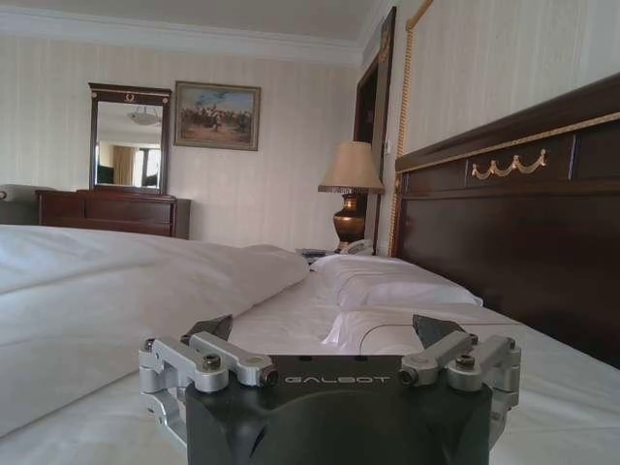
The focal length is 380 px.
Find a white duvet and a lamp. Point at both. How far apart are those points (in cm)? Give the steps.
White duvet: at (84, 294), depth ≈ 65.7 cm
Lamp: at (352, 176), depth ≈ 235.4 cm
Gap in the image plane ≈ 82.1 cm
Depth gap = 235.4 - 65.7 = 169.7 cm
Distance = √(gap in the image plane² + depth gap²) = √(82.1² + 169.7²) = 188.5 cm
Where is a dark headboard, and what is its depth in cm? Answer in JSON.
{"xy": [528, 236], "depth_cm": 97.2}
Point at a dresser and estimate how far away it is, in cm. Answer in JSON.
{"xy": [110, 210], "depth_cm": 319.9}
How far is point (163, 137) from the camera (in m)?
3.606
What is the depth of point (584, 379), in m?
0.537
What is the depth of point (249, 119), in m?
3.679
